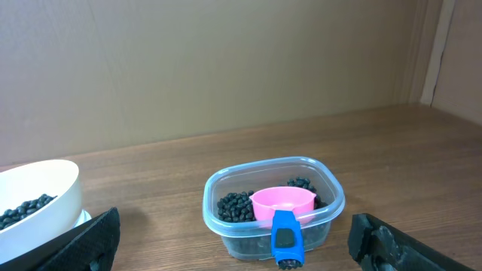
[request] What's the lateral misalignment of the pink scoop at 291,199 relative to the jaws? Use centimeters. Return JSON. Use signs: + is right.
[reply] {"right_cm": 6.6}
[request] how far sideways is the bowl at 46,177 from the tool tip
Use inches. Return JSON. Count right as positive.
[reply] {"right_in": -11.5}
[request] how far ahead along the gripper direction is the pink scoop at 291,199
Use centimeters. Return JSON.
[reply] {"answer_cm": 17.6}
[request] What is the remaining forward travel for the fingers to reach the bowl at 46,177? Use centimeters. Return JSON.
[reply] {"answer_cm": 23.2}
